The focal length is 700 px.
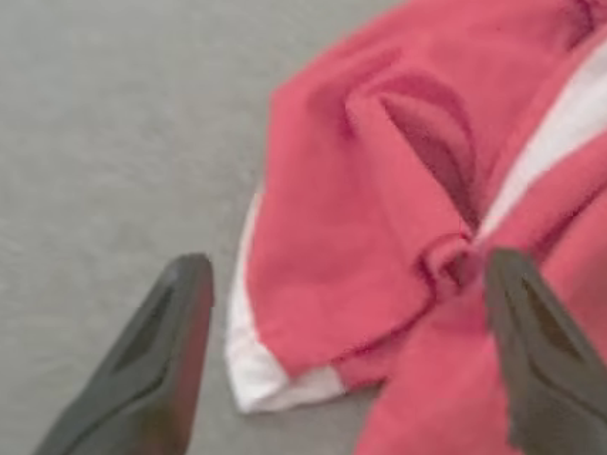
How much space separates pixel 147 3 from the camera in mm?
281

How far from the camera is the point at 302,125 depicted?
0.653 ft

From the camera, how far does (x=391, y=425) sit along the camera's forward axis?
0.502 ft

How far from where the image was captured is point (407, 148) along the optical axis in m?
0.188

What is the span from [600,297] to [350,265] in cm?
6.5

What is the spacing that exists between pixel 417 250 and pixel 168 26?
0.156m

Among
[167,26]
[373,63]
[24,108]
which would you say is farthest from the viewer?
[167,26]

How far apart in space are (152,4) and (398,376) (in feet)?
0.618

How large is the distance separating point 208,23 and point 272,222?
12.3 centimetres

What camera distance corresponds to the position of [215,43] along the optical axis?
10.61 inches

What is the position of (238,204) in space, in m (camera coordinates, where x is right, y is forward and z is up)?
(-0.020, 0.220, 0.008)

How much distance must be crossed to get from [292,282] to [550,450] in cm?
11.1

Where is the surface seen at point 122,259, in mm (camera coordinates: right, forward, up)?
(-51, 202, -9)

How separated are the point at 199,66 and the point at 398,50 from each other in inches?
3.20

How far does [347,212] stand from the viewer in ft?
0.631

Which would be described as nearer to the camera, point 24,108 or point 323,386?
point 323,386

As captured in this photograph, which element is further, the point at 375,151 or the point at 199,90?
the point at 199,90

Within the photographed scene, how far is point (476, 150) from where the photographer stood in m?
0.197

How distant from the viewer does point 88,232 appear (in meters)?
0.206

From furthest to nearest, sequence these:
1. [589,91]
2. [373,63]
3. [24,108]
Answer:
[24,108], [373,63], [589,91]

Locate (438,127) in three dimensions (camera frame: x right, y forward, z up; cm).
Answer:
(3.9, 19.6, 2.9)

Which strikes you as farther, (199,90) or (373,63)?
(199,90)

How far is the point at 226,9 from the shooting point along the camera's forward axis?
285 millimetres
